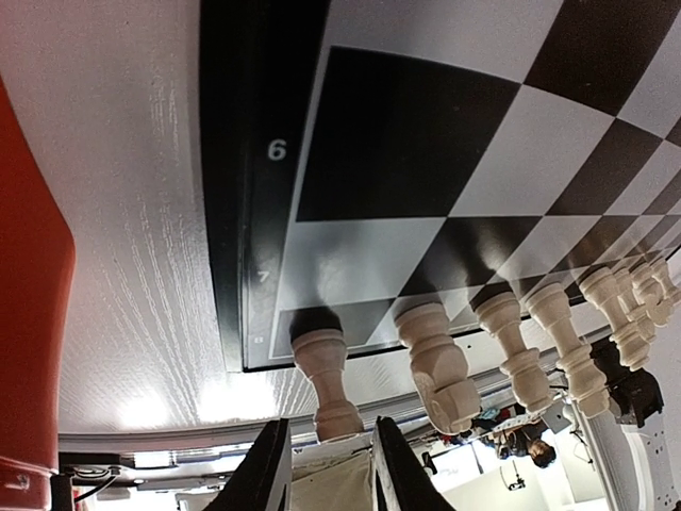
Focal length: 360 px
<question>Give the depth of pixel [81, 386] relative to the camera. Roughly is fine.</question>
<answer>14 cm.</answer>
<question>Of pixel [368, 491] and pixel [245, 399], which lies nearer to the camera?</question>
<answer>Pixel [245, 399].</answer>
<question>Say whether pixel [463, 262] sits closer to the lens than pixel [487, 326] does. (yes/no)</question>
<answer>Yes.</answer>
<question>Is it pixel [618, 433] or pixel [635, 327] that's closer to the camera?</question>
<answer>Pixel [635, 327].</answer>
